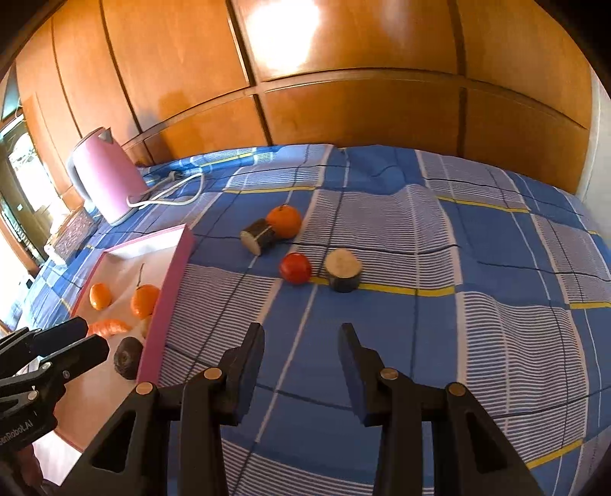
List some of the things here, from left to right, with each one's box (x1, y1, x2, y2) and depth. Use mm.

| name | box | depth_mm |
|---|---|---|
| orange shrimp | [87, 319, 132, 339] | 198 |
| small orange fruit | [130, 284, 160, 320] | 200 |
| small orange fruit | [265, 204, 302, 239] | 254 |
| red tomato | [280, 253, 312, 285] | 215 |

